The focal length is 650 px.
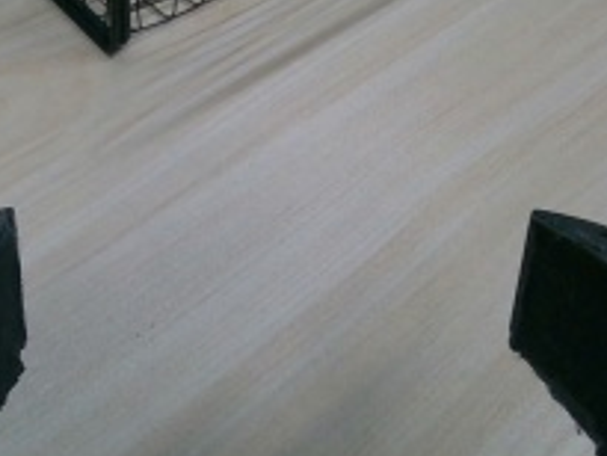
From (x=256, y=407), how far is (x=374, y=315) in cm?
3.9

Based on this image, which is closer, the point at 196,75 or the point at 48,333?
the point at 48,333

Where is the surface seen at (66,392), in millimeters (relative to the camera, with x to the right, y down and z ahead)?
(-55, 39, 145)

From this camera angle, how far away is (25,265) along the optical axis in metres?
0.160

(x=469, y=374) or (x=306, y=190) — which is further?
(x=306, y=190)

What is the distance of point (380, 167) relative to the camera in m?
0.195

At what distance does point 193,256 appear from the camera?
170mm

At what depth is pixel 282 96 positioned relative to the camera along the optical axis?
0.204 meters

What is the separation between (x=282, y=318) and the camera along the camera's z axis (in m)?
0.165

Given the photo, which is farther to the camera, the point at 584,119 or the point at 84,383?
the point at 584,119

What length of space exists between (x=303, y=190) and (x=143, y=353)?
0.065 metres

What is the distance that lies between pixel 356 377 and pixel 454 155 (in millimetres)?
79

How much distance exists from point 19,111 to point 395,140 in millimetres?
115

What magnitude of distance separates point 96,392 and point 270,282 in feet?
0.170

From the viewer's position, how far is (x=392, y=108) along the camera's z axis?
0.685 feet

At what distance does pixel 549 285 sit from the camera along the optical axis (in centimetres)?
9.6

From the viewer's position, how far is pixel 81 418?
0.143m

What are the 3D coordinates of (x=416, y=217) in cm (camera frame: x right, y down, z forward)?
(3.1, -0.3, 18.8)

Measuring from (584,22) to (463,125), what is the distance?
0.248 ft

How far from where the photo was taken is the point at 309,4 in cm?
23.0

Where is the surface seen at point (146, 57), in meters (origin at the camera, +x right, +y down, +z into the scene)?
(-0.052, -0.056, 0.204)

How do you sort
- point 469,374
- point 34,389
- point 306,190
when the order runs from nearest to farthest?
point 34,389 → point 469,374 → point 306,190

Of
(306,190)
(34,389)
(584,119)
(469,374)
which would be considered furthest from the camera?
(584,119)
